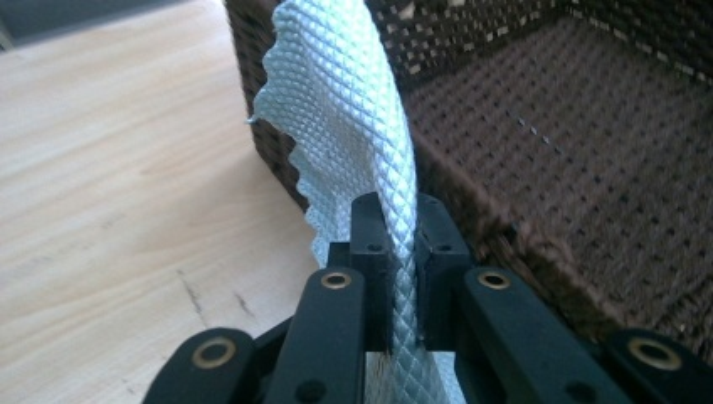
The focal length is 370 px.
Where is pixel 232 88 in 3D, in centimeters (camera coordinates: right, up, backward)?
(-10.2, 9.4, -29.9)

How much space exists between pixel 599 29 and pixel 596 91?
112 millimetres

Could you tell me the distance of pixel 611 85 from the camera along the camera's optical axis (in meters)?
0.33

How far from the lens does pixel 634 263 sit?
234 millimetres

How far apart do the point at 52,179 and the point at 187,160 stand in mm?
83

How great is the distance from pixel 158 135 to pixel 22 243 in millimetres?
103

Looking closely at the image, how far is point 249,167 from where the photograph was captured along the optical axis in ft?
0.84

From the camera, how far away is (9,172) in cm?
23.6

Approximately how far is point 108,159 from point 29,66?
0.426 feet

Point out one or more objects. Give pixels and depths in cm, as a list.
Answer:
- cloth (345,108): 9.3 cm

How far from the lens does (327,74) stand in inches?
3.71

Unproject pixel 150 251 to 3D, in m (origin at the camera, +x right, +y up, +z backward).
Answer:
(-0.122, -0.029, -0.215)

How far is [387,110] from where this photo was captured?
0.301 ft

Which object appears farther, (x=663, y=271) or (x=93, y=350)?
(x=663, y=271)

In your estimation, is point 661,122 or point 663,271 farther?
point 661,122

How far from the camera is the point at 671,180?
0.28 m

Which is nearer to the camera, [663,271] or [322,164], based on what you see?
[322,164]

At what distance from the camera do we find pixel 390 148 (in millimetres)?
91
